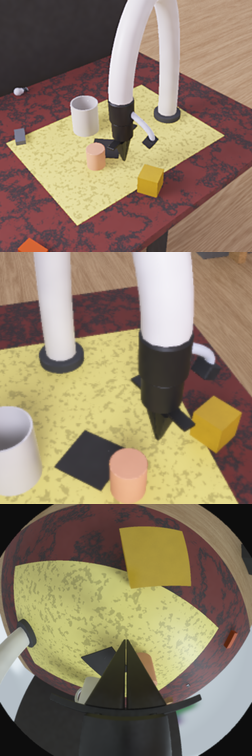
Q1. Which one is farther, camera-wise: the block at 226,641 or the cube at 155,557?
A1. the block

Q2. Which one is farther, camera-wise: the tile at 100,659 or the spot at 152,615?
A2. the tile at 100,659

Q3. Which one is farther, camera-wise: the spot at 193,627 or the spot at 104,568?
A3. the spot at 193,627

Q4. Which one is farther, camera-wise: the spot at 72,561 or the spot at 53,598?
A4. the spot at 53,598

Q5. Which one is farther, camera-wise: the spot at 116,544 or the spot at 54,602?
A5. the spot at 54,602

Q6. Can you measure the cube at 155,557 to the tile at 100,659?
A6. 19.0 centimetres

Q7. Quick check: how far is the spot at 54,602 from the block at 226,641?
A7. 45.5 centimetres

